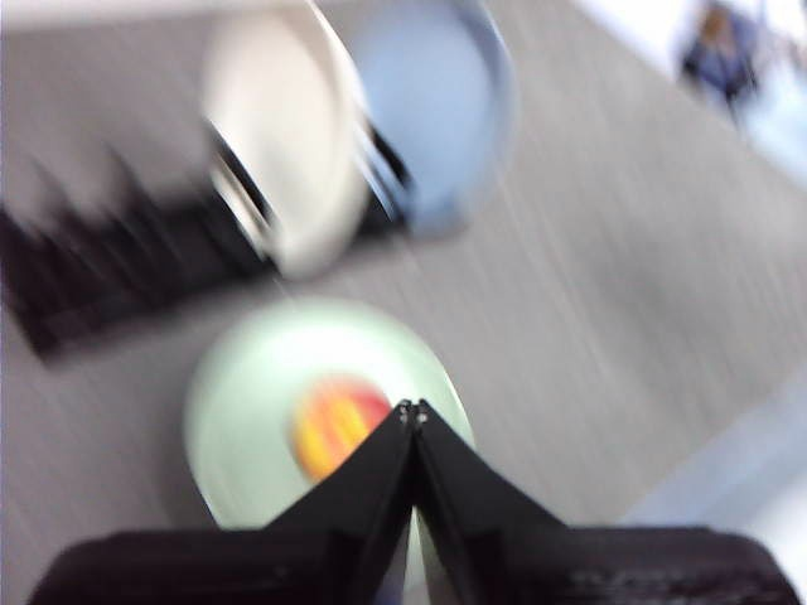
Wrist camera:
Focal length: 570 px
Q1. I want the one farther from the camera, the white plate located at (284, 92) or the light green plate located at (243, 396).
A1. The white plate.

